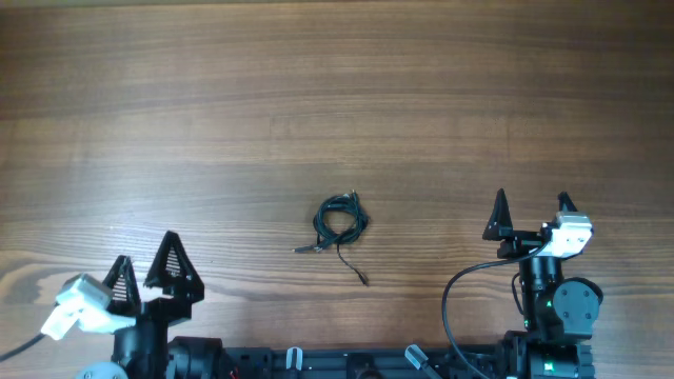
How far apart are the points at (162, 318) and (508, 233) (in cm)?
46.8
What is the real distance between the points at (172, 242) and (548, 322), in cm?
48.5
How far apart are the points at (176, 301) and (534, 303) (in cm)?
47.1
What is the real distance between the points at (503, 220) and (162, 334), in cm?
47.6
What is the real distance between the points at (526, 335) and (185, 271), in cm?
45.3
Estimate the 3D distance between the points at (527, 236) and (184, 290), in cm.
46.4
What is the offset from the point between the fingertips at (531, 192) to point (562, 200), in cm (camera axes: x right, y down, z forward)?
4.7, 1.3, -0.3
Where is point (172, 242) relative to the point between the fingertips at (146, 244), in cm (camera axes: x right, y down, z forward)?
4.2, -0.6, -2.9
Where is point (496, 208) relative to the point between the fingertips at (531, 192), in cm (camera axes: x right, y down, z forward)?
-5.5, 2.6, -0.5
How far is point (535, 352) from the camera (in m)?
0.638
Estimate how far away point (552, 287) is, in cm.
60.4
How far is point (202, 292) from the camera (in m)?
0.554
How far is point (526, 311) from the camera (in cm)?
67.4
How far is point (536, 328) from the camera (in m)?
0.659
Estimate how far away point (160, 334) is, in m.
0.537
